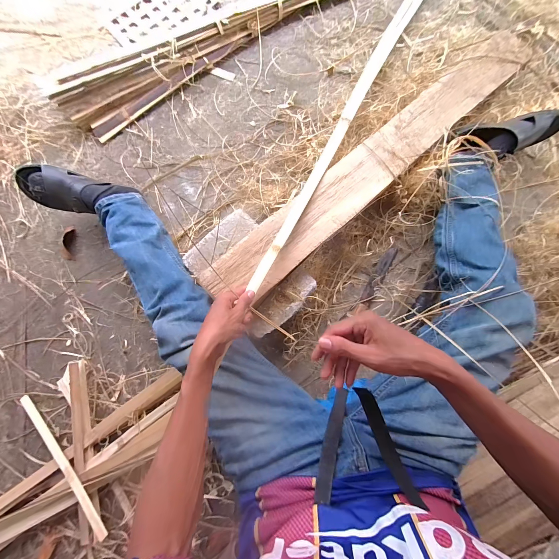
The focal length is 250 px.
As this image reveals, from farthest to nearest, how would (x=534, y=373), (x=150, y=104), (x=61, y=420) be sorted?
1. (x=150, y=104)
2. (x=61, y=420)
3. (x=534, y=373)

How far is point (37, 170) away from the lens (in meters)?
0.60

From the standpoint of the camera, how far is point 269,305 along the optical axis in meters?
0.57

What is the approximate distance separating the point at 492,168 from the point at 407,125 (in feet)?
0.76

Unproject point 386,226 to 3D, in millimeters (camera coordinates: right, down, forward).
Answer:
(286, -141, 678)

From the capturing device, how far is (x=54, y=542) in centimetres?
58.5

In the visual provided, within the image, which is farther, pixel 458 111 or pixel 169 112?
pixel 169 112

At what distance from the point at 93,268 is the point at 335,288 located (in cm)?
67.3

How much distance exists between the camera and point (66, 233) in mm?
727

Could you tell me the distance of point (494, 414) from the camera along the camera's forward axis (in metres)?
0.27

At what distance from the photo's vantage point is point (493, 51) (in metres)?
0.70

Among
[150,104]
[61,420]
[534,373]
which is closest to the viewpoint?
[534,373]

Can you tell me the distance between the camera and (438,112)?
648 mm

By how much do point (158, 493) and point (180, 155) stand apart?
2.597ft

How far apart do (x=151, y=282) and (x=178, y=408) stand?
32.1 centimetres

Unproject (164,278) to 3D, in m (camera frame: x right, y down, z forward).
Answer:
(-0.253, -0.002, 0.557)

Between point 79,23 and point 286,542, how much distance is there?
1466 mm

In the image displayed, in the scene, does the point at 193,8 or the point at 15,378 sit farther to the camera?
the point at 193,8

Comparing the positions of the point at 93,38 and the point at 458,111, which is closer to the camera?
the point at 458,111

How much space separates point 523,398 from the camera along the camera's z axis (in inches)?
22.26

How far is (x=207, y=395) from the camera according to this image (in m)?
0.37

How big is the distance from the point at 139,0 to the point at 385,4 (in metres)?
0.82

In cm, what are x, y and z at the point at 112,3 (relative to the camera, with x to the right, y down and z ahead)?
(-57.0, -94.4, 87.0)
